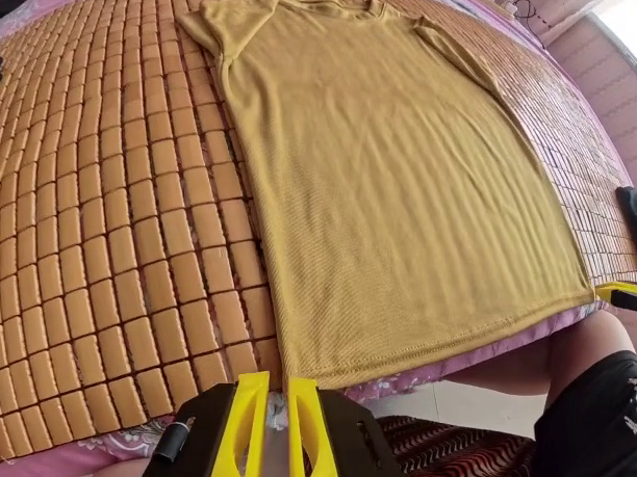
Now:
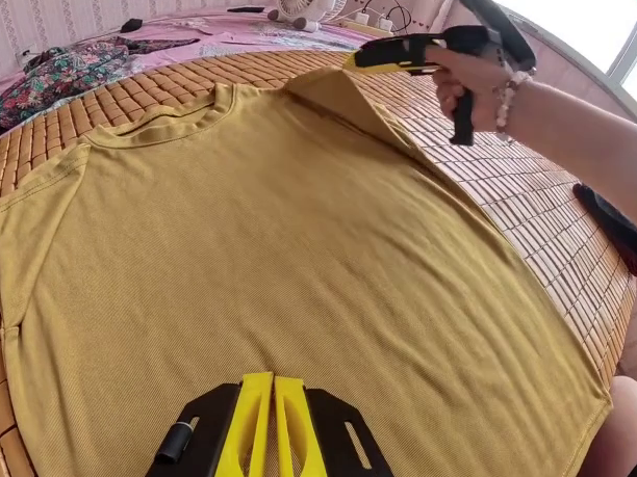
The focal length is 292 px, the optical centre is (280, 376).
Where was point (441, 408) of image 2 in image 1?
[478, 201]
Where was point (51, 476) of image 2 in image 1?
[241, 129]
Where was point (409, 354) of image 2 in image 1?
[464, 169]
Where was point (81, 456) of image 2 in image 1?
[269, 126]
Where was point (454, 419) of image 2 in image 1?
[484, 210]
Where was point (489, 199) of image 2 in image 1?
[539, 143]
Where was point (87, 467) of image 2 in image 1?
[273, 131]
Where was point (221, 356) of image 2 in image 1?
[366, 119]
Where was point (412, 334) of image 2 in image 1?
[468, 162]
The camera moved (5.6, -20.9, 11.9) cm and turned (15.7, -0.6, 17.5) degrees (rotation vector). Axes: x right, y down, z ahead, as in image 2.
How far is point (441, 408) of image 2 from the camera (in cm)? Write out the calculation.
Same point in image 1: (478, 201)
Lens distortion: too large to triangulate
Depth ≈ 18.9 cm
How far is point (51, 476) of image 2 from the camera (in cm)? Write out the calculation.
Same point in image 1: (241, 129)
Lens distortion: too large to triangulate
Depth ≈ 14.9 cm
